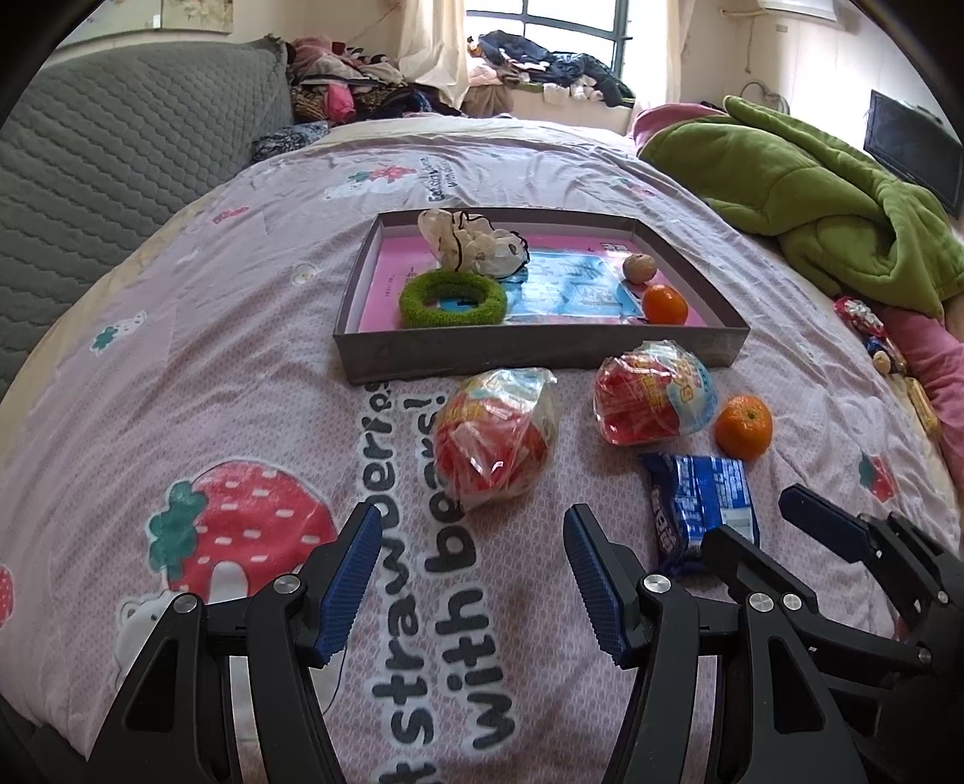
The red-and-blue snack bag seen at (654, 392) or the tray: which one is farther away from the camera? the tray
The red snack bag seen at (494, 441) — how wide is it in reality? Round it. 2 inches
